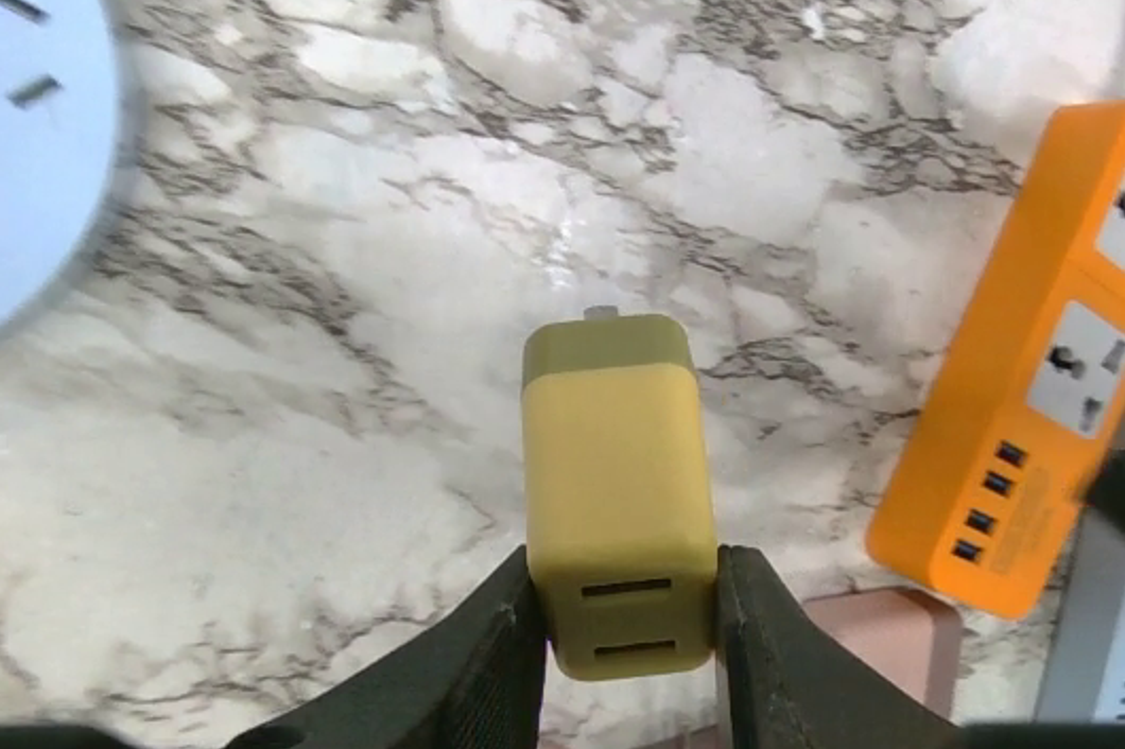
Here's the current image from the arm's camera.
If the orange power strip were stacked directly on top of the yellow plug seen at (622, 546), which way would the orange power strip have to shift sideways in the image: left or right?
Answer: Left
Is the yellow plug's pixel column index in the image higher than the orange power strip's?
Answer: No
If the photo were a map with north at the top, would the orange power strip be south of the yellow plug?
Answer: No
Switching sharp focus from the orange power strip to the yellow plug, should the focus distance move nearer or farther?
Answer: Nearer
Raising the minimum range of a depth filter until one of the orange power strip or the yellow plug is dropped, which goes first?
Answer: The yellow plug
